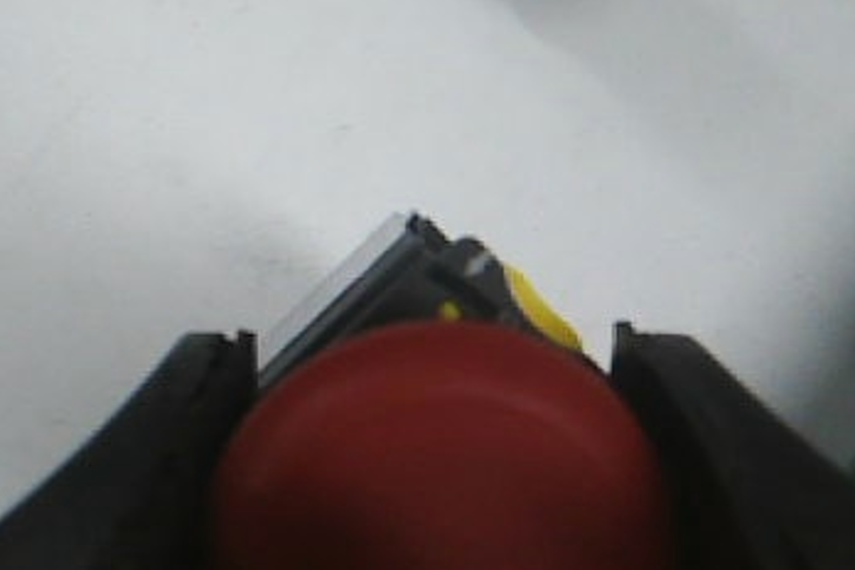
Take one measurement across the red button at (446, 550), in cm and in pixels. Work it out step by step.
Actual span ≈ 3.7 cm
Edges: (212, 550), (669, 550)
Span in pixels = 669 − 212 = 457 px
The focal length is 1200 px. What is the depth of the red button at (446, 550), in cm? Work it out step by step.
Depth = focal length × actual span ÷ span in pixels = 1200 × 3.7 ÷ 457 = 9.7 cm
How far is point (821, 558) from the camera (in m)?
0.08
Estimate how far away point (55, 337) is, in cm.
24.9
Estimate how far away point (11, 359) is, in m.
0.25
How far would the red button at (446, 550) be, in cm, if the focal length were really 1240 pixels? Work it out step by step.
Depth = focal length × actual span ÷ span in pixels = 1240 × 3.7 ÷ 457 = 10.0 cm
